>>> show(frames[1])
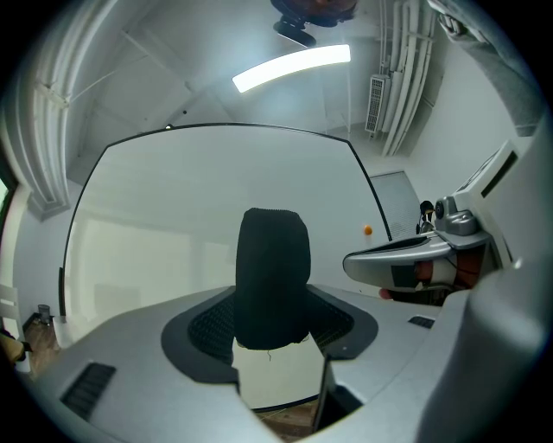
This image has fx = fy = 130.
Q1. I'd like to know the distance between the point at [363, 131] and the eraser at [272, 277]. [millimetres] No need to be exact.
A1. 3495 millimeters

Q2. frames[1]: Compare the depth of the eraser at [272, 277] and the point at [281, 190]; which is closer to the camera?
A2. the eraser at [272, 277]

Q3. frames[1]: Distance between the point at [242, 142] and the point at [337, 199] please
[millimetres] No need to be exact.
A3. 373 millimeters

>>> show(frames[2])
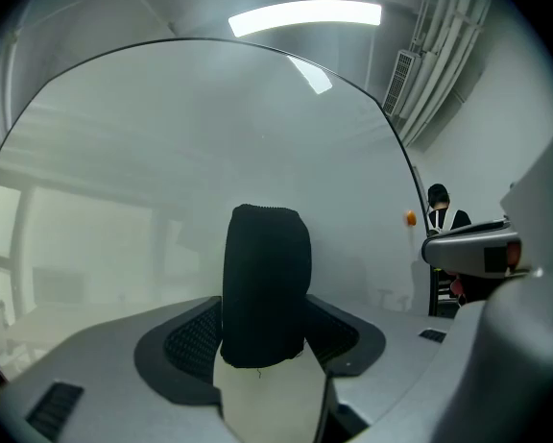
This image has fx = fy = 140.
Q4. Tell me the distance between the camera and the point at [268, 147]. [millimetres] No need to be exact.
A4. 157 millimeters

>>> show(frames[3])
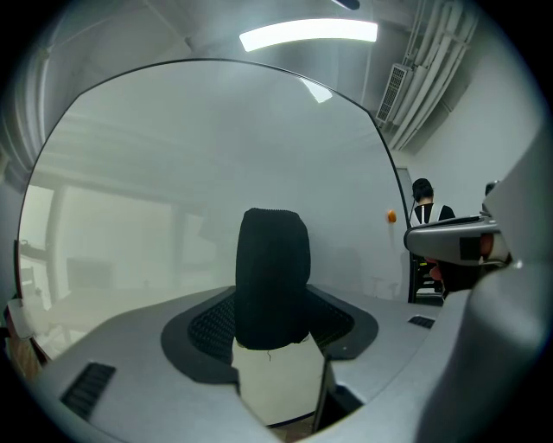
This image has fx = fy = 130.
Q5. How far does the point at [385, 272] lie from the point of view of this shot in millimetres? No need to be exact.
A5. 222 millimeters

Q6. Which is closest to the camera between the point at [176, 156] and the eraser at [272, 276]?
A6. the eraser at [272, 276]

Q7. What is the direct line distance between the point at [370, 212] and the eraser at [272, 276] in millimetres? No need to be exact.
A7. 255 millimeters

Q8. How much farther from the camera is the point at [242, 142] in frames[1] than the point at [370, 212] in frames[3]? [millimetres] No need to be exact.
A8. 167 millimeters

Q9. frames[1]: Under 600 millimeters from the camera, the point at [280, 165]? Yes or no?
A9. yes

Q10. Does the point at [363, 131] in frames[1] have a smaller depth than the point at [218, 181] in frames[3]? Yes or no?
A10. no

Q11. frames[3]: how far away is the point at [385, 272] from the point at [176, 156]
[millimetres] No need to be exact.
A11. 433 millimeters

